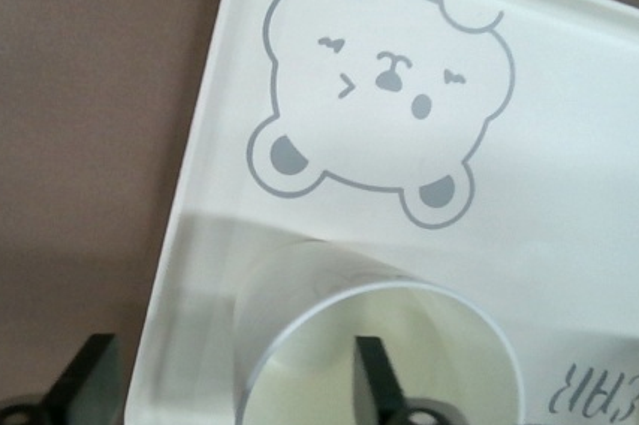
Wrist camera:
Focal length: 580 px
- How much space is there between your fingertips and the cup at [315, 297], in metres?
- 0.037 m
